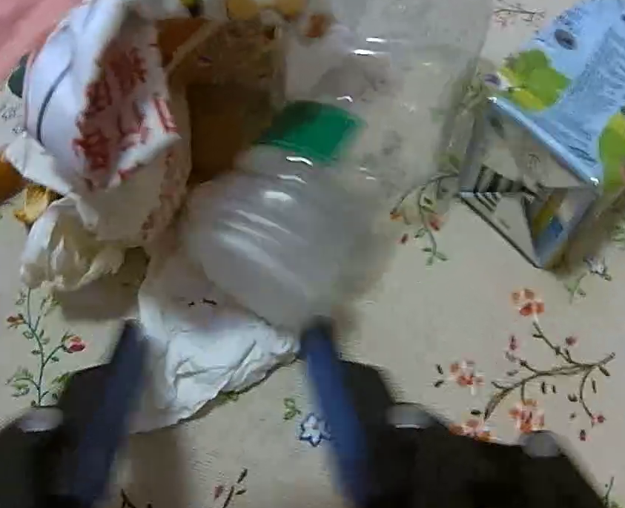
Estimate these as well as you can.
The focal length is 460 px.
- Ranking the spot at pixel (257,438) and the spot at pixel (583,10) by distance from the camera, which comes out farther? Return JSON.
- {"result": "spot at pixel (583,10)"}
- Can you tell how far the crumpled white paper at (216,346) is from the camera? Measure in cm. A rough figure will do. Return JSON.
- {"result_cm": 12}
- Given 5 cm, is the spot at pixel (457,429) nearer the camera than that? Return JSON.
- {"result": false}
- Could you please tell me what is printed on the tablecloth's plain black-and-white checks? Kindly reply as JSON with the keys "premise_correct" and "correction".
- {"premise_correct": false, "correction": "The tablecloth is not checked in black and white; it is cream or beige with a floral pattern."}
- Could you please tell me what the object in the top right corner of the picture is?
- A drink carton
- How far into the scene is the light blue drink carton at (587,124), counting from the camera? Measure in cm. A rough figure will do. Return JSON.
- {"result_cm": 12}
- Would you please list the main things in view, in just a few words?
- Plastic bottle, drink carton, crumpled paper, flowered tablecloth, gripper fingers
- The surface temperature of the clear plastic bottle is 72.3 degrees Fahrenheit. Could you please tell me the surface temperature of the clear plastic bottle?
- The surface temperature of the clear plastic bottle is 72.3 degrees Fahrenheit.
